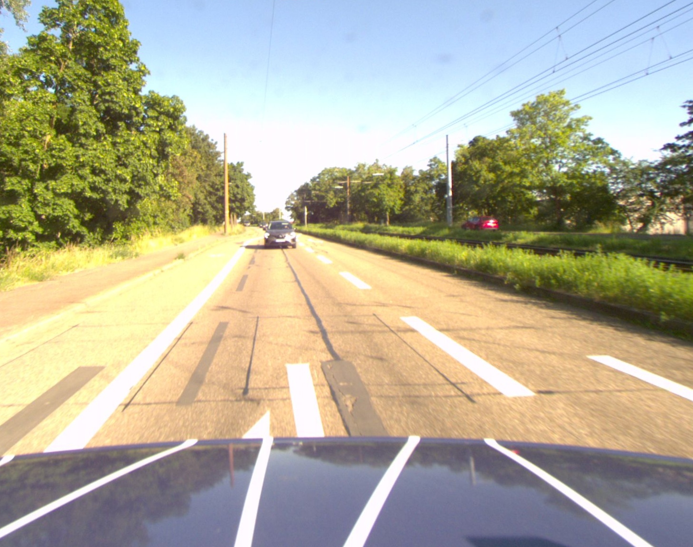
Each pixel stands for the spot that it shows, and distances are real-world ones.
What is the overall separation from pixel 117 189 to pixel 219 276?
22.8 feet

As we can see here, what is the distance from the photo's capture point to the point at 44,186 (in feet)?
46.4

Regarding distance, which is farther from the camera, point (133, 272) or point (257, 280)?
point (133, 272)

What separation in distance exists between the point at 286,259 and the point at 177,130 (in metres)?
8.69

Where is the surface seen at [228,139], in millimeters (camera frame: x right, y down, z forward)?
(-14481, -15216, 46049)

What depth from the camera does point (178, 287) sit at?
10.6m

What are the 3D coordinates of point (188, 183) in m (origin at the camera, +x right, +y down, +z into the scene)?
(-15.19, -8.07, 36.54)

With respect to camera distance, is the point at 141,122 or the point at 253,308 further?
the point at 141,122

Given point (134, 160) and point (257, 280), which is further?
point (134, 160)

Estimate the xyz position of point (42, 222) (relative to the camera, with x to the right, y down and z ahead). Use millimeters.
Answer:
(-13649, -2090, 16464)

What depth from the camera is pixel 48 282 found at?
10504 mm

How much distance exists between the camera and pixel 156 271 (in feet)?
43.9

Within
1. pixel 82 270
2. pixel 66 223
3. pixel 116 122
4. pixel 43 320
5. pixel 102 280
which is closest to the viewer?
pixel 43 320

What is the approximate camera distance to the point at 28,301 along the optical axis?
27.2ft

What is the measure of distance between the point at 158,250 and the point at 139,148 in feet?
22.7

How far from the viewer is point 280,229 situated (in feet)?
81.9

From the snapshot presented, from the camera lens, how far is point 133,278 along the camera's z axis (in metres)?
11.8

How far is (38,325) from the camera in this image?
636 centimetres

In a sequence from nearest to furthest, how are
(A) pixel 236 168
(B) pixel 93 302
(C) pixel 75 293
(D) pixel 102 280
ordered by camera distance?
(B) pixel 93 302
(C) pixel 75 293
(D) pixel 102 280
(A) pixel 236 168

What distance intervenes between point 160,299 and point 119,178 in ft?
32.6

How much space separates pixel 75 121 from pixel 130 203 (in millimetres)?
4598

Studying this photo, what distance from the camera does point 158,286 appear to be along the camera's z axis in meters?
11.0

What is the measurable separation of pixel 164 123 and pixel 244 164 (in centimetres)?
3541
